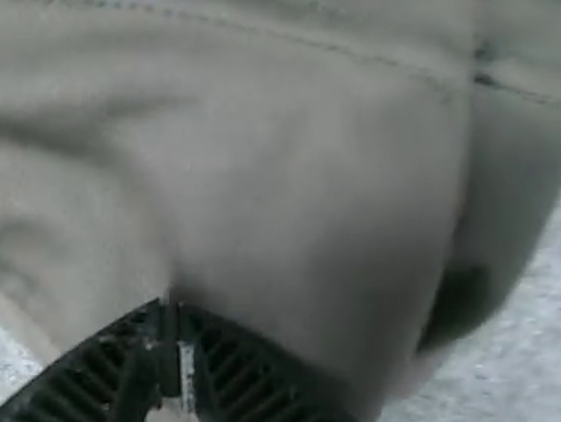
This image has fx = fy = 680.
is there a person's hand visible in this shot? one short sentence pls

No, there's no hand in view.

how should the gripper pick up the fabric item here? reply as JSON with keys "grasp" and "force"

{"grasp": "pinch a fold of the cloth between the fingers", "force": "light to moderate, just enough that it doesn't slip"}

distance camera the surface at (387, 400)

Roughly 178 millimetres

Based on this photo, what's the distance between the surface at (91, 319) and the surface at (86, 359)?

Roughly 53 millimetres

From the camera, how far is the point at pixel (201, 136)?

Roughly 142 millimetres

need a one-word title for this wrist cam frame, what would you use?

Fabric

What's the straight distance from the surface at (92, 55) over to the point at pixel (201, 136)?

Roughly 27 millimetres

